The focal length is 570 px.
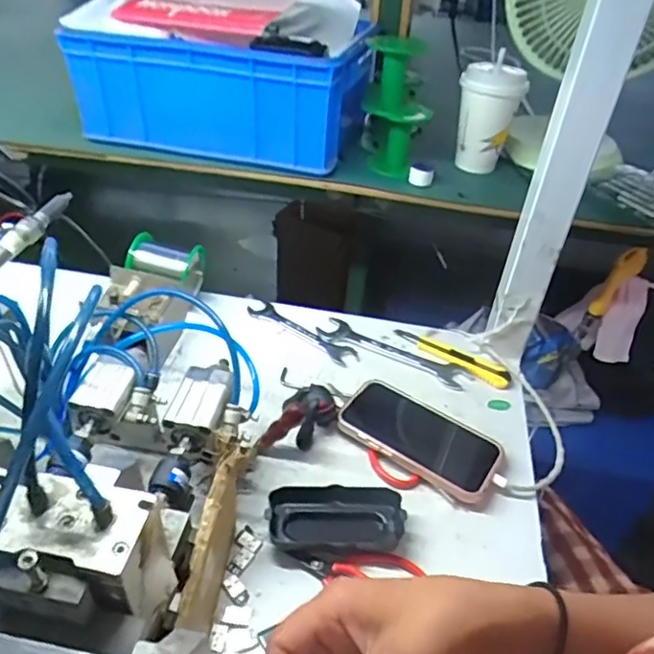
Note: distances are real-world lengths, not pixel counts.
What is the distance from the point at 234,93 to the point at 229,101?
1.1 cm

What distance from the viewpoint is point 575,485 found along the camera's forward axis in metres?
1.105

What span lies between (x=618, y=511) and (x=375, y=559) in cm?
90.7

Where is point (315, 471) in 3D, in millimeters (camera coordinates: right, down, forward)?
(-11, 133, 523)

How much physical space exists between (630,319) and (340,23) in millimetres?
593

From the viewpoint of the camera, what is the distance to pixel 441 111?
2.349 feet

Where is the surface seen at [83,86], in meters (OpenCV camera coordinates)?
(-0.289, -0.286, 0.676)

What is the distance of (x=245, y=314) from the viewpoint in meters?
0.689

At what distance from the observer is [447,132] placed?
730mm

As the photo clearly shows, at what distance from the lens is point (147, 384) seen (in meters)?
0.464

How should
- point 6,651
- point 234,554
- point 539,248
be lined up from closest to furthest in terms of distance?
1. point 6,651
2. point 234,554
3. point 539,248

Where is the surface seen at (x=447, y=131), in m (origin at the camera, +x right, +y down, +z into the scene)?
(0.154, -0.250, 0.729)

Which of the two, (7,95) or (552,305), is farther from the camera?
(7,95)

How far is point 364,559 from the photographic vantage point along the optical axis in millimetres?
452

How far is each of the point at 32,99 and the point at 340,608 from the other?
1815 mm

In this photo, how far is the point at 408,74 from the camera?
2.550 ft

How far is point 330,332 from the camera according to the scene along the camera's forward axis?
668 mm

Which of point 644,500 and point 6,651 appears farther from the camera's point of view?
point 644,500

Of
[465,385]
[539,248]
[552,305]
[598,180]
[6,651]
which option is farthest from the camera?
[552,305]

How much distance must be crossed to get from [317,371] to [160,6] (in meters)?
0.474

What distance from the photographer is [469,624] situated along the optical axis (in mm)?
267

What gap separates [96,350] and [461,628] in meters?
0.358
